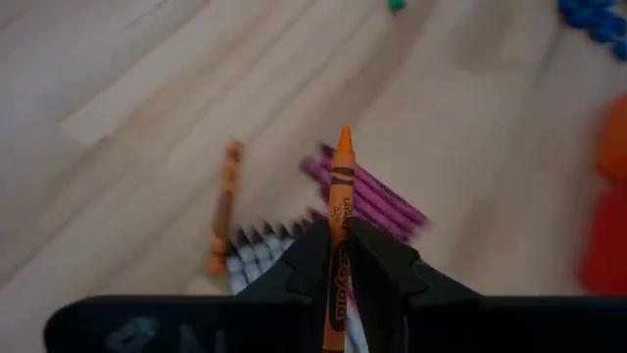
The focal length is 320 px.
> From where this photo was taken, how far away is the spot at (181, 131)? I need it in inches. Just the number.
8.0
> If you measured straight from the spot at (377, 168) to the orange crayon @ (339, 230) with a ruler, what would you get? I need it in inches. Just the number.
5.4
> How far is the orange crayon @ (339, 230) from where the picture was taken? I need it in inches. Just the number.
4.0
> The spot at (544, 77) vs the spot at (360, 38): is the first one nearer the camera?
No.
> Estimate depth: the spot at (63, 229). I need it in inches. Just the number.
6.7
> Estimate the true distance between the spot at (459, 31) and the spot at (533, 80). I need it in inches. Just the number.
3.4
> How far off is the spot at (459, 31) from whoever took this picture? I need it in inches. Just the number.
11.6
